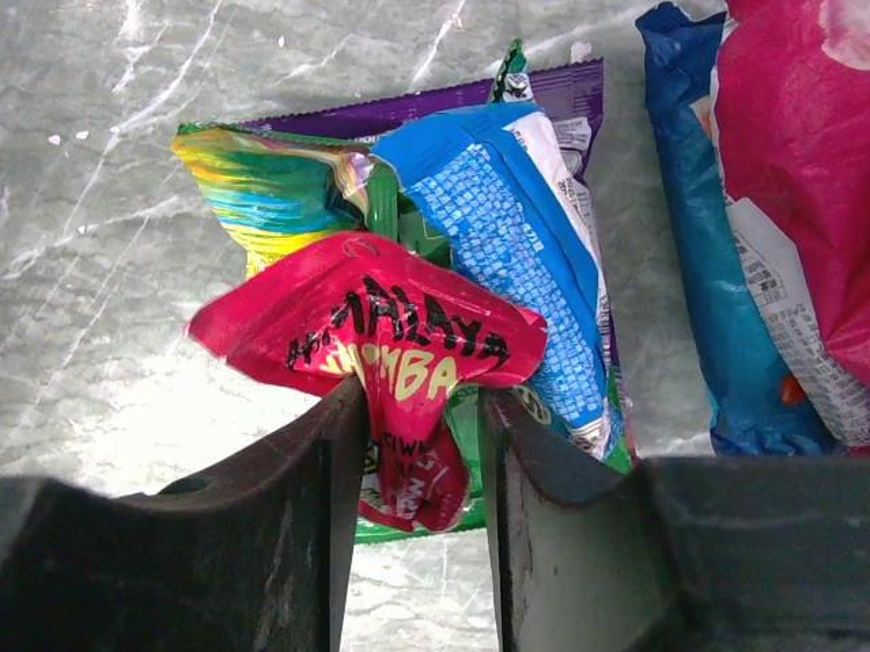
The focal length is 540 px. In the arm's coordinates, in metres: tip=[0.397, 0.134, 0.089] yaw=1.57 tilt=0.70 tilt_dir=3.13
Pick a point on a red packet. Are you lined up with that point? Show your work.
Red packet: pixel (351, 304)
Spot straight below the gripper: (434, 382)
Offset right in the image ≈ -0.018 m
Offset up in the image ≈ 0.025 m
Image right, in the arm's axes = (cos(yaw), sin(yaw)) = (cos(1.57), sin(1.57)) = (0.001, 1.000)
Image up, in the arm's axes = (-sin(yaw), cos(yaw)) = (-1.000, 0.001)
Move = offset right · image right + offset up · image up = -0.018 · (0.001, 1.000) + 0.025 · (-1.000, 0.001) = (-0.025, -0.018) m
Target = tip + move = (0.397, 0.134) + (-0.025, -0.018) = (0.372, 0.116) m
Distance to move = √((-0.025)² + (-0.018)²) = 0.031 m
Lined up (within 0.02 m)? 0.031 ≥ 0.02, so no
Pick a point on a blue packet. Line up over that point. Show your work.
Blue packet: pixel (763, 413)
Spot straight below the gripper: (434, 382)
Offset right in the image ≈ 0.121 m
Offset up in the image ≈ -0.025 m
Image right, in the arm's axes = (cos(yaw), sin(yaw)) = (cos(1.57), sin(1.57)) = (0.001, 1.000)
Image up, in the arm's axes = (-sin(yaw), cos(yaw)) = (-1.000, 0.001)
Move = offset right · image right + offset up · image up = 0.121 · (0.001, 1.000) + (-0.025) · (-1.000, 0.001) = (0.025, 0.121) m
Target = tip + move = (0.397, 0.134) + (0.025, 0.121) = (0.422, 0.255) m
Distance to move = √(0.025² + 0.121²) = 0.124 m
Lined up to begin with (within 0.02 m)? 0.124 ≥ 0.02, so no
